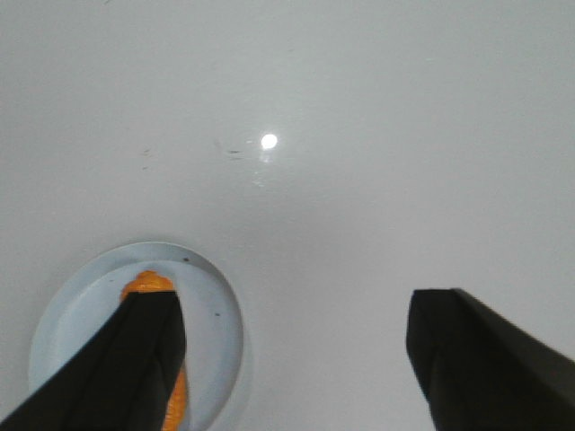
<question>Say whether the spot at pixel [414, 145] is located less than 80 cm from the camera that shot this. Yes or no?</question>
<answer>Yes</answer>
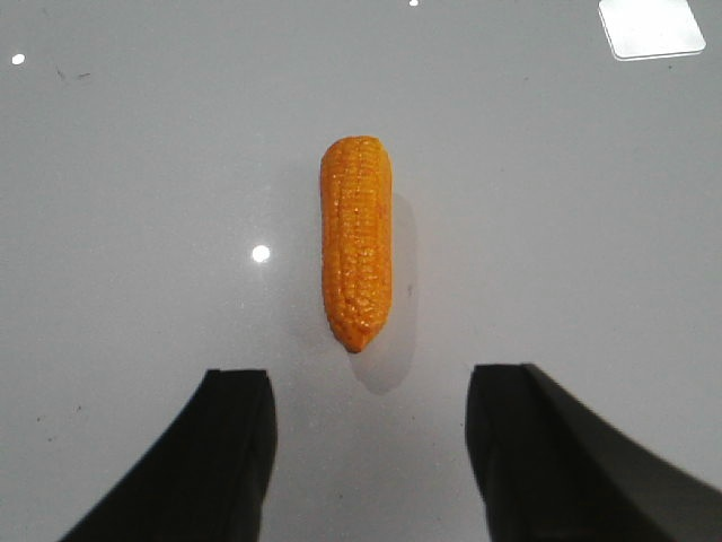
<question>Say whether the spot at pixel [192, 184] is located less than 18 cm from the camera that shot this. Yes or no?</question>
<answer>No</answer>
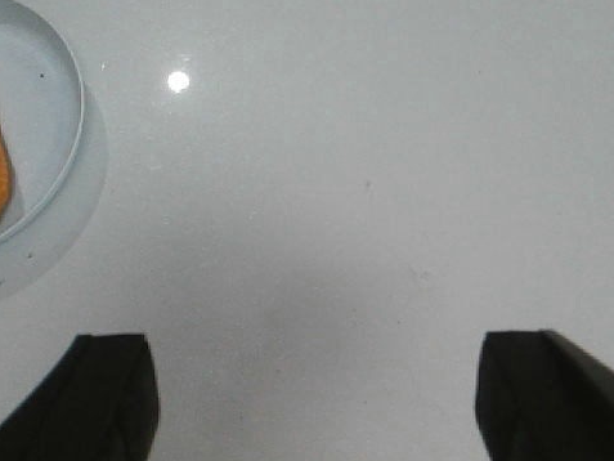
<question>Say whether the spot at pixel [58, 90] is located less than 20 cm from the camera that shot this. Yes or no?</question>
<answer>No</answer>
